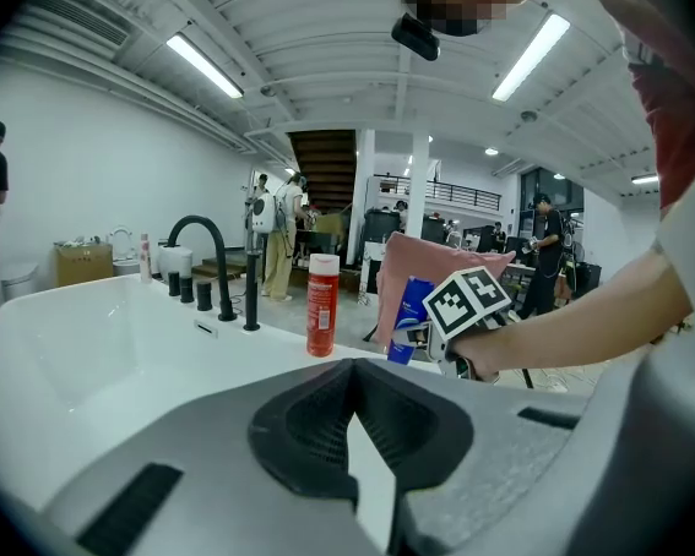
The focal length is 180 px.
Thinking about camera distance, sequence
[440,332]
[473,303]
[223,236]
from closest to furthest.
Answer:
1. [473,303]
2. [440,332]
3. [223,236]

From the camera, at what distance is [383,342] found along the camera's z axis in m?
0.960

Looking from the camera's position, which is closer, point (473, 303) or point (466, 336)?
point (473, 303)

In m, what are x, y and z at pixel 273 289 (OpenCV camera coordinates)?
(-0.863, 0.142, 2.096)

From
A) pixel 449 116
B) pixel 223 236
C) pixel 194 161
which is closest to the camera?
pixel 449 116

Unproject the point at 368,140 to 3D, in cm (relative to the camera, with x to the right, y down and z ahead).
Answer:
(37.1, -250.2, 284.2)

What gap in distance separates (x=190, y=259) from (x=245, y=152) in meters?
2.648

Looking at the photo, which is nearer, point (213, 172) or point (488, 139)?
point (488, 139)

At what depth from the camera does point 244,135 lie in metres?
2.565

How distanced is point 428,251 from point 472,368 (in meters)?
0.562

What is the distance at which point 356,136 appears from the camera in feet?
9.420

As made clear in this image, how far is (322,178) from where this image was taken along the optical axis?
382.9 cm

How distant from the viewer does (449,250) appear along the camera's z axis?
66.3cm

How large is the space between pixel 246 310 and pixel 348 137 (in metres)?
3.638

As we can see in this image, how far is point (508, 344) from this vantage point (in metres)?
0.171

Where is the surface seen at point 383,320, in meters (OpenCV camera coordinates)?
(0.186, 0.224, 0.956)

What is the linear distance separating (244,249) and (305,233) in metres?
2.698

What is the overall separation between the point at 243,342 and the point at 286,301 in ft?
5.912

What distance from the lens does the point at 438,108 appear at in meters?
1.877

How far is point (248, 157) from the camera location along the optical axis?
358.2cm

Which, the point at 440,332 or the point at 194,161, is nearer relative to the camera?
the point at 440,332

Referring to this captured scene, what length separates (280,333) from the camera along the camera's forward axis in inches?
17.01

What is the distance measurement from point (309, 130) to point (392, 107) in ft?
4.713
